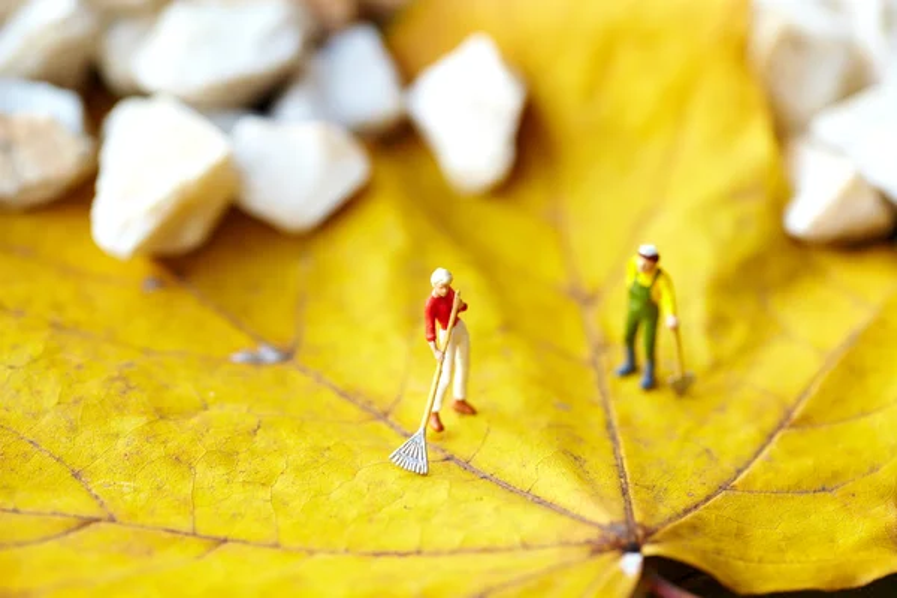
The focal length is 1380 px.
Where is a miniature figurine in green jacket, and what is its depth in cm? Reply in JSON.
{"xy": [646, 310], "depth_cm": 18.4}
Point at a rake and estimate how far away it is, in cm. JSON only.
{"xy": [419, 438], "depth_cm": 16.9}
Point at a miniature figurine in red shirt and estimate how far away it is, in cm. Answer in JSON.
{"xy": [453, 349], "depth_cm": 17.6}
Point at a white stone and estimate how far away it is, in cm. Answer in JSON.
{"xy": [470, 114], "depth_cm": 21.5}
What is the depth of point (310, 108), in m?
0.22
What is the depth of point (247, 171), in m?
0.20
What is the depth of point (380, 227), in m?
0.20
